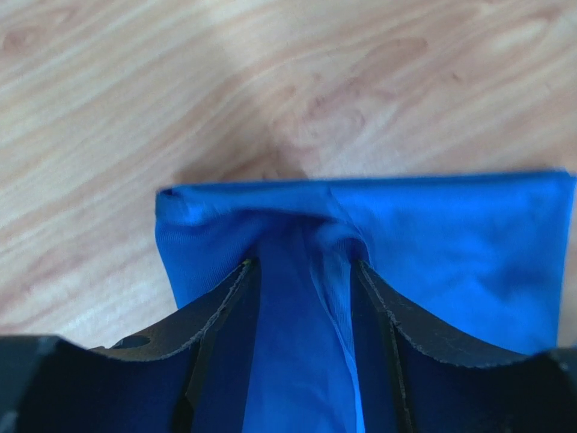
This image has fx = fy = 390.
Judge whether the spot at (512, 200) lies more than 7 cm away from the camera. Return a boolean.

True

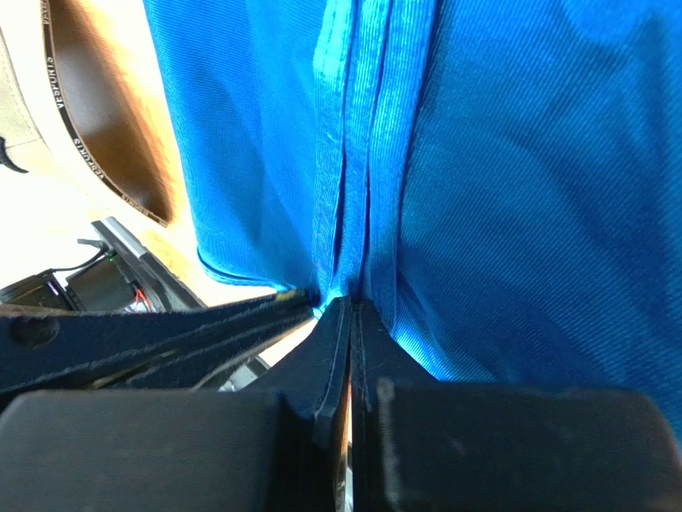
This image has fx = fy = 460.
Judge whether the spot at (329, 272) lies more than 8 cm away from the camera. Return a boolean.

True

